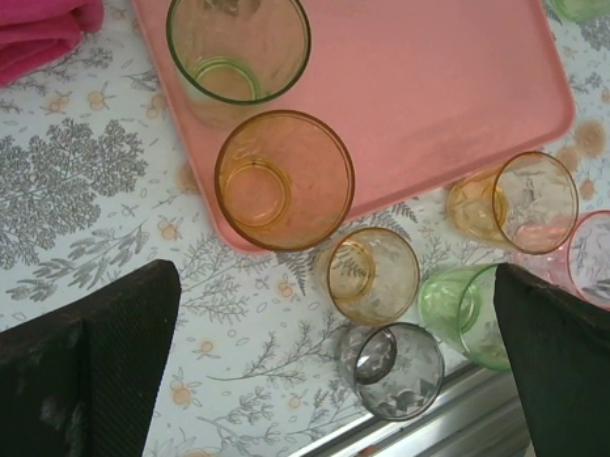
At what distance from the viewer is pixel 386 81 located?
464mm

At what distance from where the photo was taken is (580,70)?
0.522 meters

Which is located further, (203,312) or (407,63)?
(407,63)

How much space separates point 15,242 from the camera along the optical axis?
0.393 meters

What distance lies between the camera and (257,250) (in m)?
0.431

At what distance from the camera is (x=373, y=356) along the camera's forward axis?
44.4cm

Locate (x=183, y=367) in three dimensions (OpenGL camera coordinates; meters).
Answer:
(-0.097, -0.111, -0.421)

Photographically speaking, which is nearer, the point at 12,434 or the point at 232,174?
the point at 12,434

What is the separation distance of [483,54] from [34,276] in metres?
0.443

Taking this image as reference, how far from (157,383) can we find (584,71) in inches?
21.77

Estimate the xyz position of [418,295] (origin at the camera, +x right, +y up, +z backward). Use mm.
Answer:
(104, -61, -468)

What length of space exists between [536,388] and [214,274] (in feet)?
1.105

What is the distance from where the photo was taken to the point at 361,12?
46.0 centimetres

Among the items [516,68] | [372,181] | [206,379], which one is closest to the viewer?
[206,379]

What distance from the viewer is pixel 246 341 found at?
1.422ft

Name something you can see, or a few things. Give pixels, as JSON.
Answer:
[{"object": "pale green glass", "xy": [460, 310]}, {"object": "amber glass", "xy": [284, 181]}]

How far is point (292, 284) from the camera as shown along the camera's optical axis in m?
0.444

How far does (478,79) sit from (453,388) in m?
0.297
